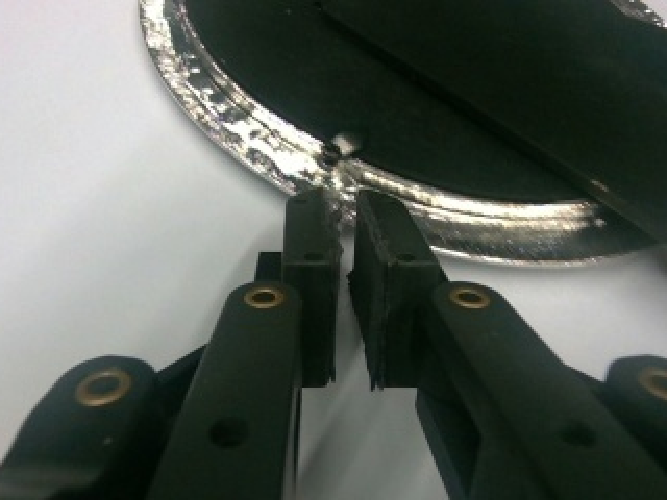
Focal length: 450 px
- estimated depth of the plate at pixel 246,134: 109 mm
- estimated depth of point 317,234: 82 mm
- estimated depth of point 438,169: 105 mm
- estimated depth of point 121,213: 116 mm
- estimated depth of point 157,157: 124 mm
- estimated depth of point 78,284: 107 mm
